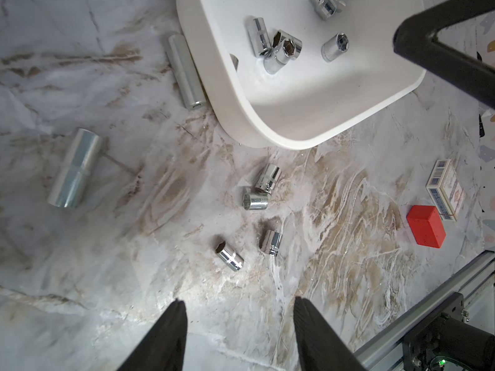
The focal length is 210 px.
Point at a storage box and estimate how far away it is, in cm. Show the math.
Position in the image: (443, 186)
Opposite edges: (434, 165), (457, 218)
Span in pixels = √((457 - 434)² + (218 - 165)²) = 58 px
Actual span ≈ 9.7 cm
Distance from the camera = focal length × actual span / span in pixels = 210 × 9.7 / 58 = 35.1 cm
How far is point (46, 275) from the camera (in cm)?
13.5
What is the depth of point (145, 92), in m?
0.16
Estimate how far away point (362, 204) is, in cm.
27.8
